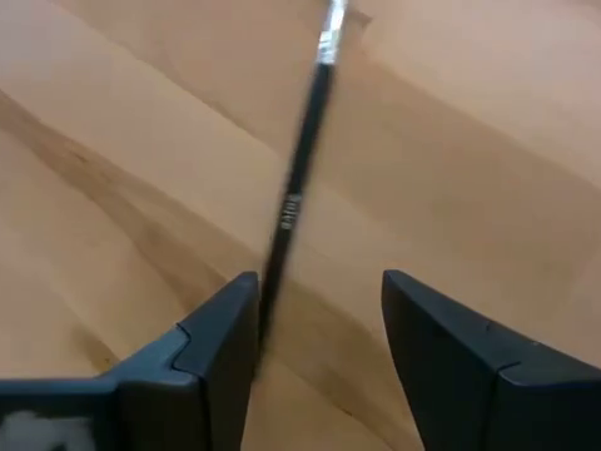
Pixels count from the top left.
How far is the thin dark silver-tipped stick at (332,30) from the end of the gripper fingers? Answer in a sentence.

The thin dark silver-tipped stick at (332,30) is located 3.6in from the end effector's fingertips.

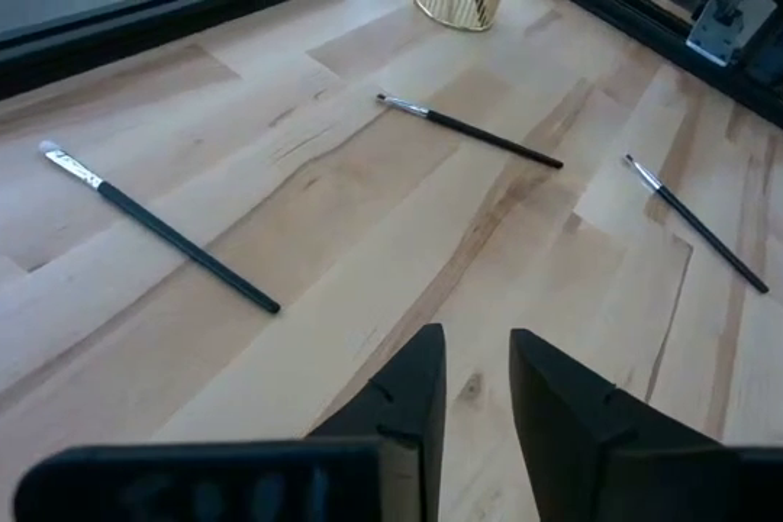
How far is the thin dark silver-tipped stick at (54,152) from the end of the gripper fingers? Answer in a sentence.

The thin dark silver-tipped stick at (54,152) is located 9.2in from the end effector's fingertips.

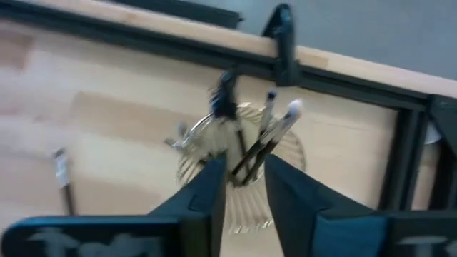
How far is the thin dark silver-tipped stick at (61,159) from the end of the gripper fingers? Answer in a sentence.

The thin dark silver-tipped stick at (61,159) is located 8.6in from the end effector's fingertips.

